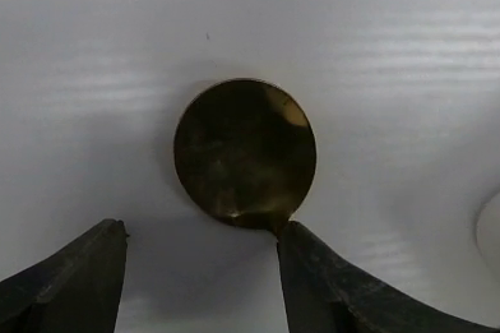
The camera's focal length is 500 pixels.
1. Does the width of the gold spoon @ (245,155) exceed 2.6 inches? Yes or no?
no
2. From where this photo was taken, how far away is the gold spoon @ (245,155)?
roughly 0.141 meters
